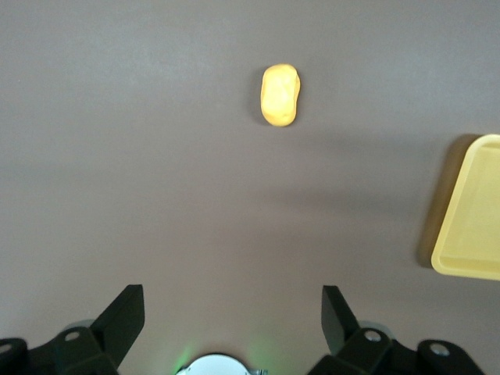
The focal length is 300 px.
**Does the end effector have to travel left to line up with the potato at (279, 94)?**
no

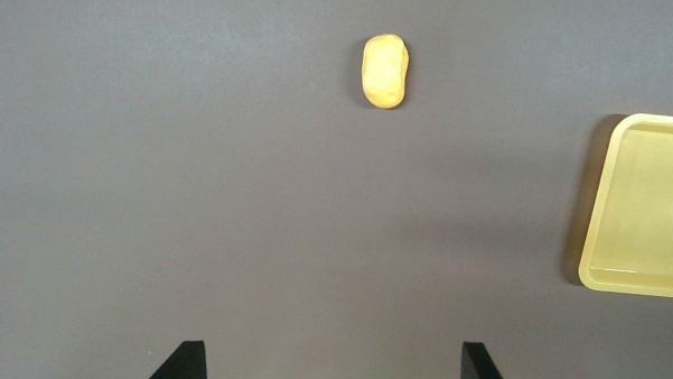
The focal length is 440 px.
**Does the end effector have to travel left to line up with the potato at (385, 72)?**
no

